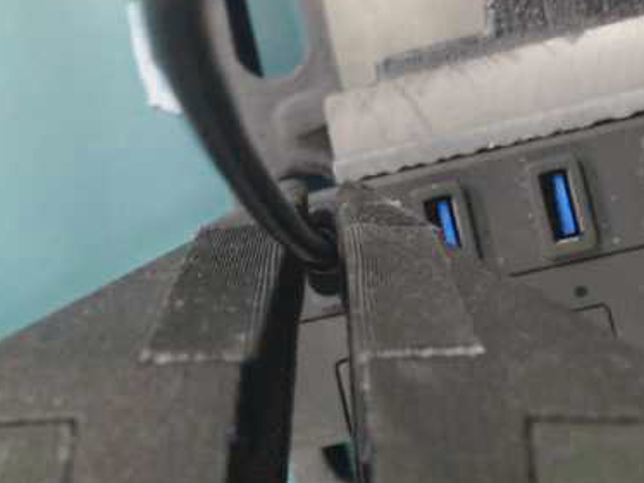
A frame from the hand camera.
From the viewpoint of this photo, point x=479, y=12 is 0.226 metres away.
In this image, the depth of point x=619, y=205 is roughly 0.196 metres.
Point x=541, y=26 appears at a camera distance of 0.205 metres.
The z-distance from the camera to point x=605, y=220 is 0.197 metres.
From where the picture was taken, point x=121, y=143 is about 0.271 metres away.
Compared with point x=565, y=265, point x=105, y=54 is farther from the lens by 0.074 metres.
